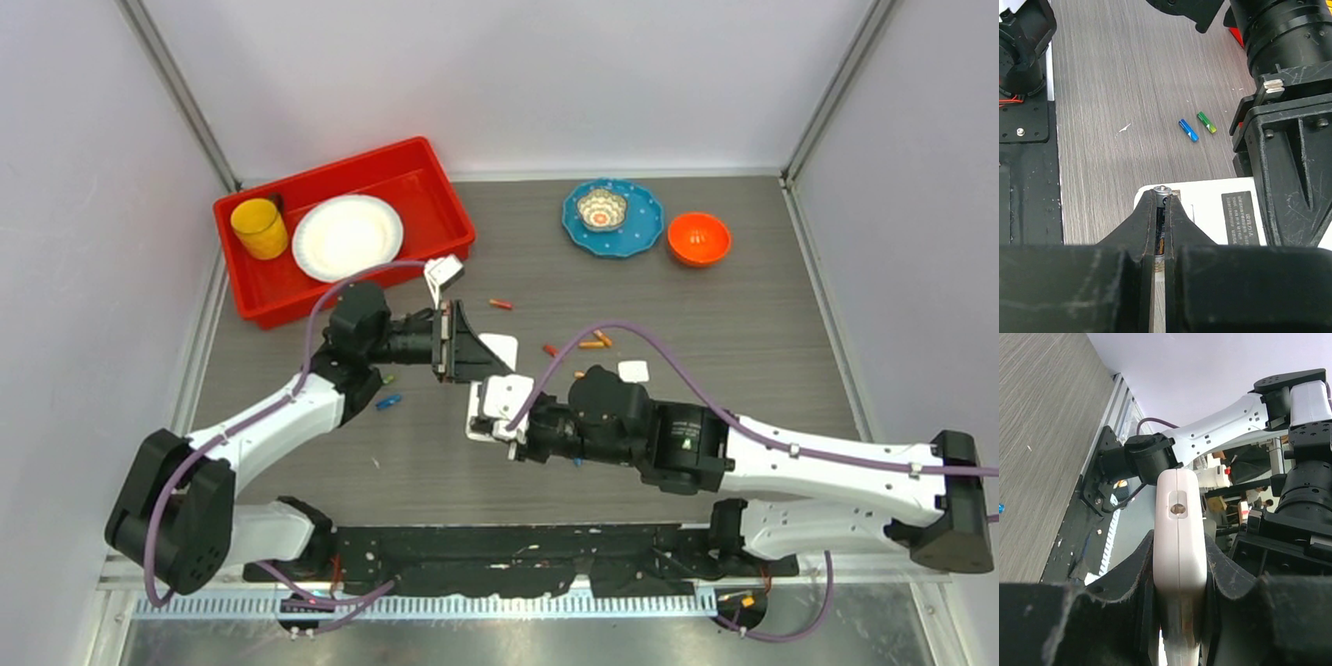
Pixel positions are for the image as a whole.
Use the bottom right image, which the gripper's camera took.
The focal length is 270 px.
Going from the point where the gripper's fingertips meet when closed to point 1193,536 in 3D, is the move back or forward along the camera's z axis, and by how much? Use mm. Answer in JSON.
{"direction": "back", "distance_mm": 64}

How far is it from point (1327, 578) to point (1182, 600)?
5.3 cm

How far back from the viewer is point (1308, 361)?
0.64 meters

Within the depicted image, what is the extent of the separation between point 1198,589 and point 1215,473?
1.00 meters

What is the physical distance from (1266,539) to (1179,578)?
134 millimetres

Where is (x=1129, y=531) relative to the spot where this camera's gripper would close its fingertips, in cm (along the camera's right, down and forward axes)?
(-8.5, 5.0, 45.6)

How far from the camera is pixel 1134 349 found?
2.148 ft

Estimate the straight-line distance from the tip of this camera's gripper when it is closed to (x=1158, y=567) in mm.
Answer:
69

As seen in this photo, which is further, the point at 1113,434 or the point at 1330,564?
the point at 1113,434

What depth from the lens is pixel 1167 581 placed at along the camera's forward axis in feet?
0.26

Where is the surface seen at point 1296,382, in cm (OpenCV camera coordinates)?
(22.7, -20.3, 45.3)

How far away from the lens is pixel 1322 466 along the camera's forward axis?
254 millimetres

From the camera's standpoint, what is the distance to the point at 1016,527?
341mm

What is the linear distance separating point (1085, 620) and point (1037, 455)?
396mm

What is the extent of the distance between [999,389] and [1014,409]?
0.090 feet

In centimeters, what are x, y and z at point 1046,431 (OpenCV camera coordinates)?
(-17.9, -10.3, 42.3)

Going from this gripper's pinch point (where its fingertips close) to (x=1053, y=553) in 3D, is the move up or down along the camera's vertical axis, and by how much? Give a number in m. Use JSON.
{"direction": "down", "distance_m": 0.056}

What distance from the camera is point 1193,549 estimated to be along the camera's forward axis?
8.2 cm

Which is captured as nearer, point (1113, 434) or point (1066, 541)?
point (1066, 541)

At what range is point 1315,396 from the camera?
39.7cm

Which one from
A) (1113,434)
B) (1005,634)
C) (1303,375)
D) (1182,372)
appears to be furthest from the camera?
(1182,372)

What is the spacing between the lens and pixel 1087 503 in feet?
1.55

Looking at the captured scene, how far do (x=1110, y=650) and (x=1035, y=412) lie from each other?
42.5 centimetres

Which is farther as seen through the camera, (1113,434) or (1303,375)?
(1113,434)

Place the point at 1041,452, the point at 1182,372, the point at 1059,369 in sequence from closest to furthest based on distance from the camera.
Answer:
the point at 1041,452 < the point at 1059,369 < the point at 1182,372

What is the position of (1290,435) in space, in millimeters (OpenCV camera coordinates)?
(144, -74, 303)

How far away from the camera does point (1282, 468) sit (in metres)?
1.04
